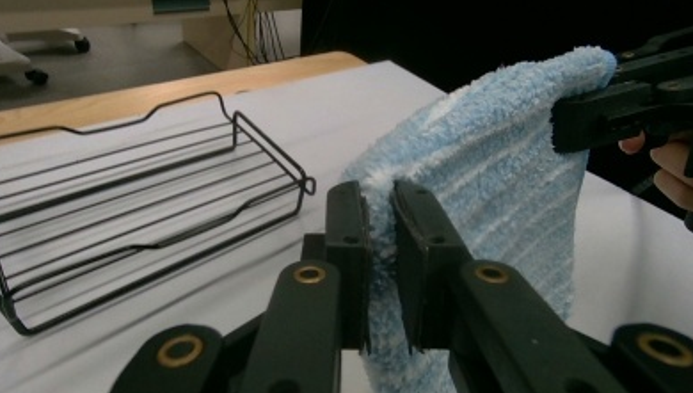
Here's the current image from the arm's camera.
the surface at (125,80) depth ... 158.6 cm
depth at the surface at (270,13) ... 164.9 cm
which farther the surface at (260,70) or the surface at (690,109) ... the surface at (260,70)
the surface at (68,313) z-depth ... 22.9 cm
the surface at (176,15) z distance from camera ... 137.0 cm
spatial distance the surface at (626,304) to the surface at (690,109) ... 22.2 cm
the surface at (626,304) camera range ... 32.1 cm
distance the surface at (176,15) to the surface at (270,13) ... 42.3 cm
